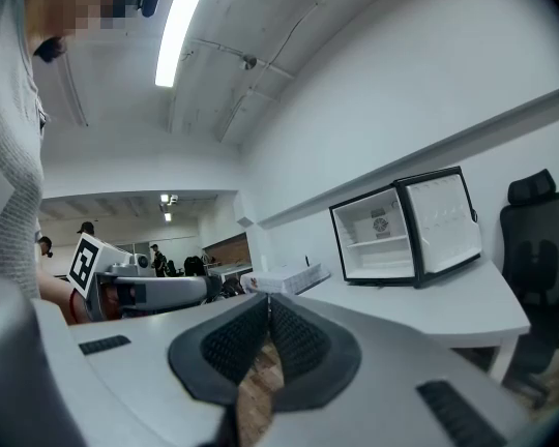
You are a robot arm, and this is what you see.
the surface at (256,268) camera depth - 2.7 m
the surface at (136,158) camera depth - 1.8 m
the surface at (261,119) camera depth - 2.3 m
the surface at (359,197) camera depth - 0.8 m
